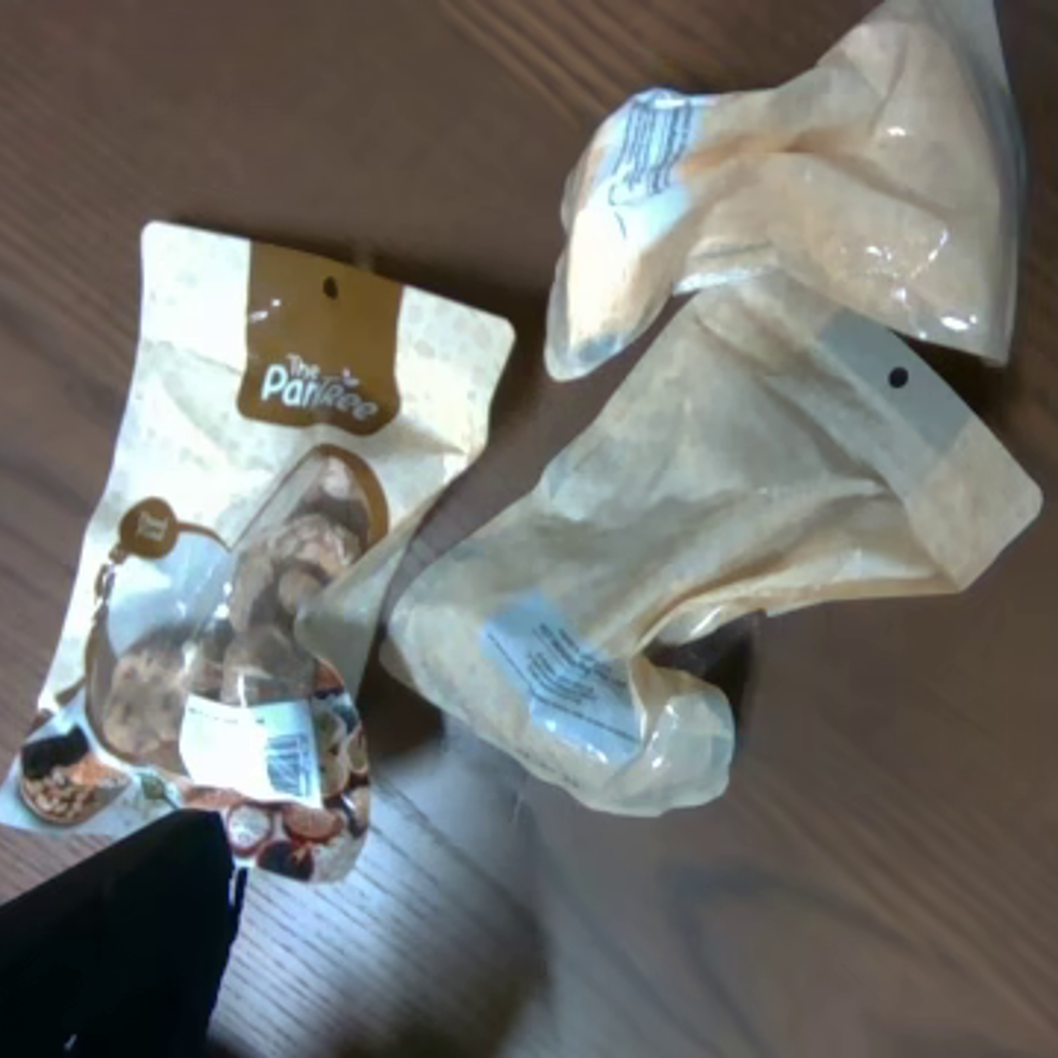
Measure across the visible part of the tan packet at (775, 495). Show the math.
Actual size ≈ 20.2 cm
Edges: (518, 753), (915, 356)
Apparent size = √((915 − 518)² + (753 − 356)²) = 561 px
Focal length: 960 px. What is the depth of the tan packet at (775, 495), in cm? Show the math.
Distance from the camera = focal length × actual size ÷ apparent size = 960 × 20.2 ÷ 561 = 34.6 cm
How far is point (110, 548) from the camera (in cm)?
36.6
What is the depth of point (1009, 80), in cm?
37.8
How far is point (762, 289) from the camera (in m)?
0.361
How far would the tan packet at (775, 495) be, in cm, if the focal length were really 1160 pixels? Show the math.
Distance from the camera = focal length × actual size ÷ apparent size = 1160 × 20.2 ÷ 561 = 41.8 cm
